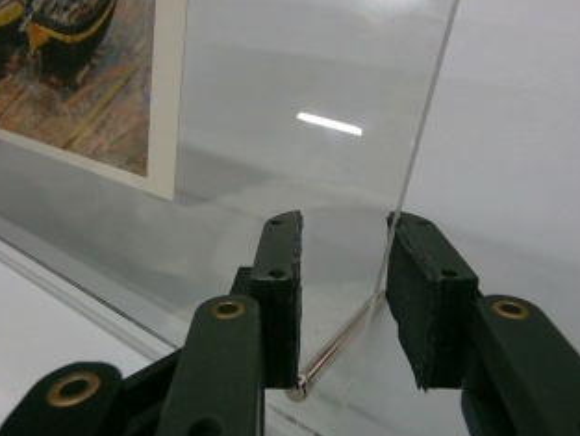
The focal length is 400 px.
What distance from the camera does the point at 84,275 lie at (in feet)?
0.716

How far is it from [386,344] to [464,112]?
160 millimetres

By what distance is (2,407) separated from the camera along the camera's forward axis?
169 mm

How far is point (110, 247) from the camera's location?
226mm

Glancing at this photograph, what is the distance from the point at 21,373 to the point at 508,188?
0.794 feet

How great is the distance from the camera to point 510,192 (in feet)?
0.650

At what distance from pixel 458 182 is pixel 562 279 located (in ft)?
0.224

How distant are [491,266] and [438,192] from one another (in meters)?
0.049

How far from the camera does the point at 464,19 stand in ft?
1.046

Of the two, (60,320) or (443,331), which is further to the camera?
(60,320)

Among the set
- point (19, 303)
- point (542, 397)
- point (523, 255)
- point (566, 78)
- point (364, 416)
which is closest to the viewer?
point (542, 397)

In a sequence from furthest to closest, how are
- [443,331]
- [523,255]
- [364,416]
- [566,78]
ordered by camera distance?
[566,78]
[523,255]
[364,416]
[443,331]

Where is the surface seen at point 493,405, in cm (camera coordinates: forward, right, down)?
(6.4, 3.3, 3.1)

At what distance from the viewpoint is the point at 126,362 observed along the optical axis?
0.571 feet

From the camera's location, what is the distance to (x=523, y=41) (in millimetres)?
285

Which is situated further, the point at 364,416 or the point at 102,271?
the point at 102,271

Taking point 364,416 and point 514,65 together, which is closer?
point 364,416

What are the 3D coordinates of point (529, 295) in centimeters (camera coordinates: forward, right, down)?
(16.1, 9.9, 3.2)

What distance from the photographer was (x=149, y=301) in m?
0.200

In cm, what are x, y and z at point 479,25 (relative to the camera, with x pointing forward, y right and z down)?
(31.1, 15.1, -15.4)

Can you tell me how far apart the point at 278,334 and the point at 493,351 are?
1.52 inches

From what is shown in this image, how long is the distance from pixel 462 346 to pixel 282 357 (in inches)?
1.37

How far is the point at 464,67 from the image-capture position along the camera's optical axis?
0.276m
